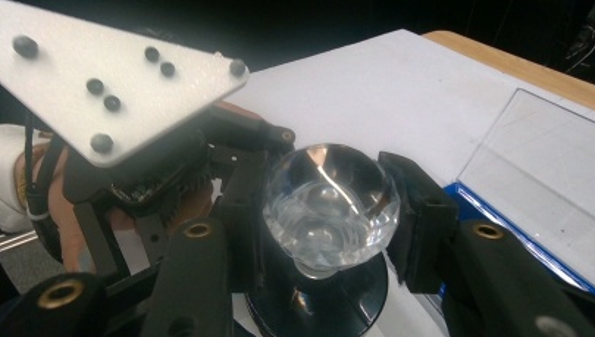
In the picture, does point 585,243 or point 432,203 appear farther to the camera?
point 585,243

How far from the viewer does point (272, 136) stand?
173 millimetres

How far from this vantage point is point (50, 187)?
0.18 meters

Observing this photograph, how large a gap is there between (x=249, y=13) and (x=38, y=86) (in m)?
1.00

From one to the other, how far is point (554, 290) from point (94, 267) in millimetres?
147

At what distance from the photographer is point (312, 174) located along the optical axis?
0.09 metres

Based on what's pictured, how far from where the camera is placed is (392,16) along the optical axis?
4.457ft

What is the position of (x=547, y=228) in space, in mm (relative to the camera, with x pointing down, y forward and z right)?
(47, 244, 193)

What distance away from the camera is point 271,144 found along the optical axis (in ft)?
0.57

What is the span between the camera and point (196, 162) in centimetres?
15.0

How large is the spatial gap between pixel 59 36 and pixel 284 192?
8.0 centimetres

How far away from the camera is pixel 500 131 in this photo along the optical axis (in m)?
0.24

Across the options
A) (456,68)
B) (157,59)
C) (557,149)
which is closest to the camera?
(157,59)

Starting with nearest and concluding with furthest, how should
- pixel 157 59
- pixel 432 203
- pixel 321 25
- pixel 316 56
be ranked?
pixel 432 203
pixel 157 59
pixel 316 56
pixel 321 25

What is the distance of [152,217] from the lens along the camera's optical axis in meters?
0.14

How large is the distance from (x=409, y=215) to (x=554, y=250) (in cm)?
22.3

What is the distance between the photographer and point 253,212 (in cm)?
7.9

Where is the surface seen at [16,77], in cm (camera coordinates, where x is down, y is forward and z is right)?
(-2.5, 8.7, -7.7)

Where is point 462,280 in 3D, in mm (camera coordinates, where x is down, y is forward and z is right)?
(24, 69, 36)

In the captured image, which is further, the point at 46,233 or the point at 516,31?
the point at 516,31

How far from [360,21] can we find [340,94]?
1015 mm

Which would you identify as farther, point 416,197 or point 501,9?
point 501,9

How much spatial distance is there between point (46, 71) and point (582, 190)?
0.36 m
